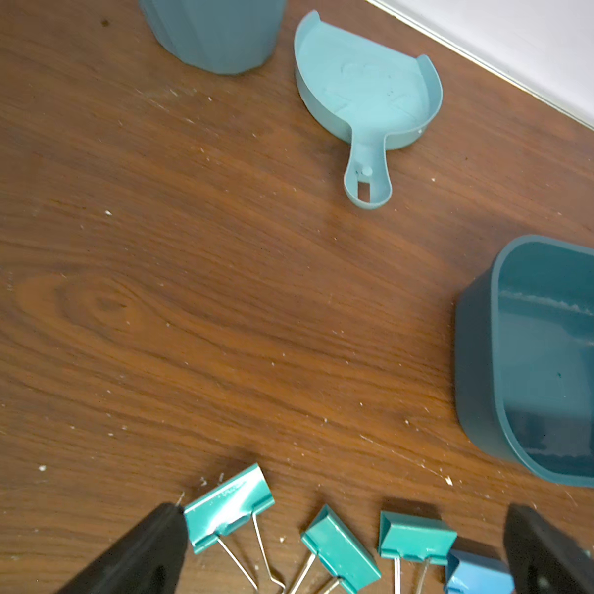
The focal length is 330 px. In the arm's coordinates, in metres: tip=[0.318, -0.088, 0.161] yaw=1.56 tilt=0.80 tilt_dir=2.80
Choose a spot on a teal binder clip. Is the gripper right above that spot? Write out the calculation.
Teal binder clip: at (417, 539)
Going straight down, the gripper lands at: (273, 456)
Error right in the image ≈ 0.100 m
Error up in the image ≈ -0.053 m
Image right, in the arm's axes = (cos(yaw), sin(yaw)) = (cos(1.56), sin(1.56)) = (0.011, 1.000)
Image up, in the arm's axes = (-sin(yaw), cos(yaw)) = (-1.000, 0.011)
Move = error right × image right + error up × image up = 0.100 × (0.011, 1.000) + (-0.053) × (-1.000, 0.011) = (0.054, 0.099) m
New position = tip + move = (0.318, -0.088) + (0.054, 0.099) = (0.372, 0.011) m
Distance to move = √(0.054² + 0.099²) = 0.113 m
Lined up (within 0.02 m)? 0.113 ≥ 0.02, so no
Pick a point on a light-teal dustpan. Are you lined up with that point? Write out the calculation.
Light-teal dustpan: at (371, 91)
Going straight down, the gripper lands at: (273, 456)
Error right in the image ≈ 0.077 m
Error up in the image ≈ 0.307 m
Image right, in the arm's axes = (cos(yaw), sin(yaw)) = (cos(1.56), sin(1.56)) = (0.011, 1.000)
Image up, in the arm's axes = (-sin(yaw), cos(yaw)) = (-1.000, 0.011)
Move = error right × image right + error up × image up = 0.077 × (0.011, 1.000) + 0.307 × (-1.000, 0.011) = (-0.306, 0.080) m
New position = tip + move = (0.318, -0.088) + (-0.306, 0.080) = (0.012, -0.008) m
Distance to move = √((-0.306)² + 0.080²) = 0.316 m
Lined up (within 0.02 m)? 0.316 ≥ 0.02, so no
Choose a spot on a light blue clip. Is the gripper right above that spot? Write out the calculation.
Light blue clip: at (476, 574)
Going straight down, the gripper lands at: (273, 456)
Error right in the image ≈ 0.144 m
Error up in the image ≈ -0.077 m
Image right, in the arm's axes = (cos(yaw), sin(yaw)) = (cos(1.56), sin(1.56)) = (0.011, 1.000)
Image up, in the arm's axes = (-sin(yaw), cos(yaw)) = (-1.000, 0.011)
Move = error right × image right + error up × image up = 0.144 × (0.011, 1.000) + (-0.077) × (-1.000, 0.011) = (0.079, 0.143) m
New position = tip + move = (0.318, -0.088) + (0.079, 0.143) = (0.397, 0.055) m
Distance to move = √(0.079² + 0.143²) = 0.163 m
Lined up (within 0.02 m)? 0.163 ≥ 0.02, so no
